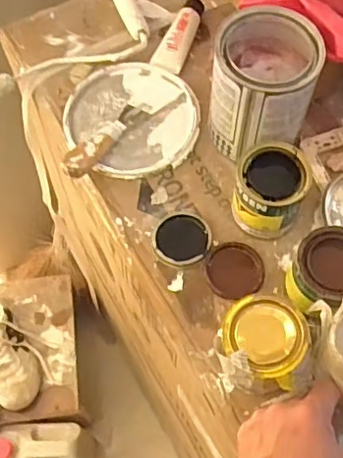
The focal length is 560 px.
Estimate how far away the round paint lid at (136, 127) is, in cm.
64.0
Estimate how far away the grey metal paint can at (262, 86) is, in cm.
58.7
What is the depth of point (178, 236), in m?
0.582
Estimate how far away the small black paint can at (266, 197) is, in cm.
57.2
